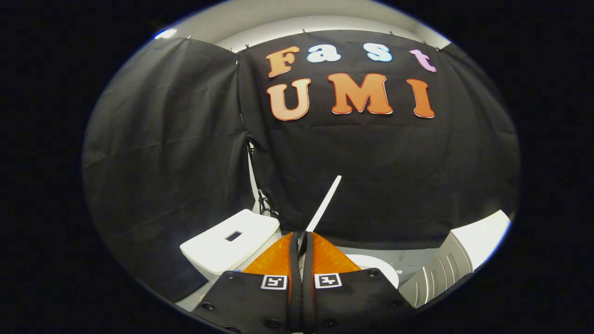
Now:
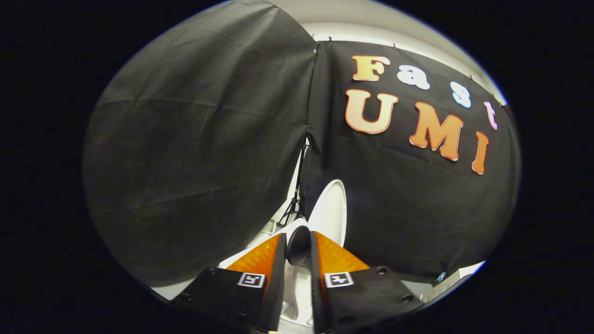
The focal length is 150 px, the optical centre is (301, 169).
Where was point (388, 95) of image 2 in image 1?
[300, 79]
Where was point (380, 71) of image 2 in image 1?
[291, 61]
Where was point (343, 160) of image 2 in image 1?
[285, 150]
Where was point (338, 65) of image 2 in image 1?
[257, 68]
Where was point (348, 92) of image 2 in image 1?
[268, 90]
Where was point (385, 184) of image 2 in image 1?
[328, 160]
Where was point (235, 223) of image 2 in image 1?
hidden
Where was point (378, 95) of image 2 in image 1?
[293, 83]
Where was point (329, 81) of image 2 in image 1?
[254, 85]
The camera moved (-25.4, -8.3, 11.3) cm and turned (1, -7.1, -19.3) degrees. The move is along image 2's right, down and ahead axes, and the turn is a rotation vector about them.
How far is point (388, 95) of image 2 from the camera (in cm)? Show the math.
Same point in image 1: (300, 79)
Lens distortion: too large to triangulate
Depth by eye: about 79.3 cm
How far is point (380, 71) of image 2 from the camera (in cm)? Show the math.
Same point in image 1: (291, 61)
Lens distortion: too large to triangulate
Depth by eye: about 76.7 cm
